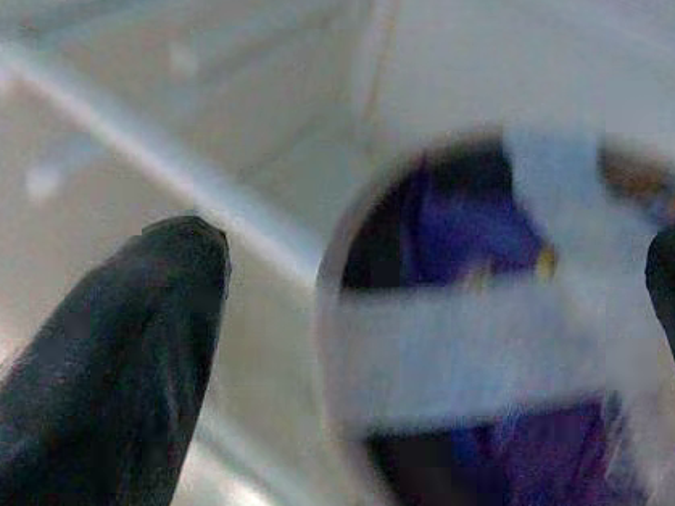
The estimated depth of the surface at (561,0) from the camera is 35.1 centimetres.
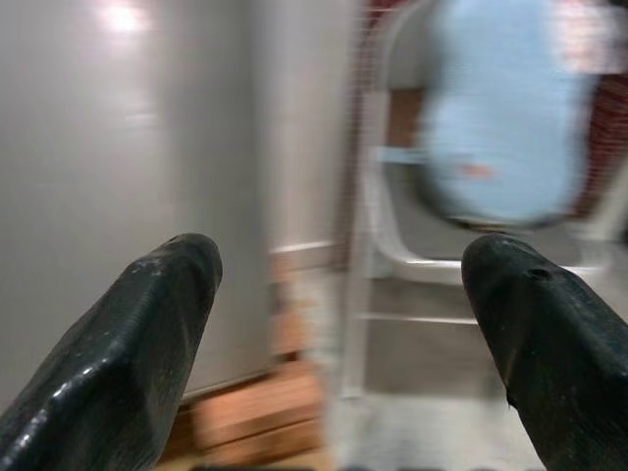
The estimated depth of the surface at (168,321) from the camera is 7.0 centimetres.
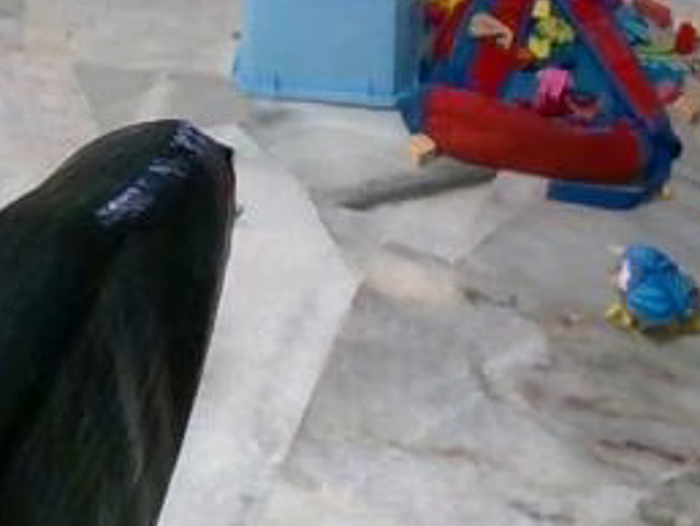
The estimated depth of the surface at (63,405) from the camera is 7.1 centimetres.
